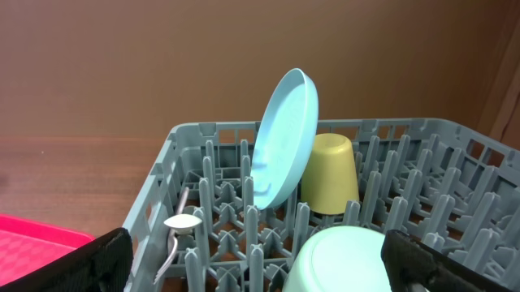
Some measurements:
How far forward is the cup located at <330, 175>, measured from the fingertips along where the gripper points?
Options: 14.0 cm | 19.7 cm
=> 19.7 cm
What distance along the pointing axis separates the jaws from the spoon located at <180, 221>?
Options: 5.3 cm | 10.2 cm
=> 10.2 cm
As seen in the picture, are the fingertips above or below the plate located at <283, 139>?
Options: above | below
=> below
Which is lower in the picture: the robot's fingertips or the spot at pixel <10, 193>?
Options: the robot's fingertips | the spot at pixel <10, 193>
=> the robot's fingertips
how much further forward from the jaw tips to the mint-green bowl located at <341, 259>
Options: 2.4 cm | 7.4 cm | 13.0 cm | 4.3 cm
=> 7.4 cm
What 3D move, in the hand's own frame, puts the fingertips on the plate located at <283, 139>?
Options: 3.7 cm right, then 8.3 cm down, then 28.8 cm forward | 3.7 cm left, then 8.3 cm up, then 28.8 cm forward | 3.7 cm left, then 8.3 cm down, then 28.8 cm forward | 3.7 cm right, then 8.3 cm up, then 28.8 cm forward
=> 3.7 cm right, then 8.3 cm down, then 28.8 cm forward
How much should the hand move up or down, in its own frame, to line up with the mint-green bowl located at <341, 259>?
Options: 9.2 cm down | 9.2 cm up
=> 9.2 cm down
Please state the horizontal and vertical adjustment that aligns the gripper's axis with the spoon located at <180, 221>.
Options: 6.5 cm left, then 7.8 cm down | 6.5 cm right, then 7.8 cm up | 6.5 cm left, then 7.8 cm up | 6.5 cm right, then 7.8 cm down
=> 6.5 cm left, then 7.8 cm down
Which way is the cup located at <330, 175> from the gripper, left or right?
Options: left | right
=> right
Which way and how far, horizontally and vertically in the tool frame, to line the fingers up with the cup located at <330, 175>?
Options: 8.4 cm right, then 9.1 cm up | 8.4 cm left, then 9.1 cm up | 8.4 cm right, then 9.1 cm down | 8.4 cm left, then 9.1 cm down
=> 8.4 cm right, then 9.1 cm down
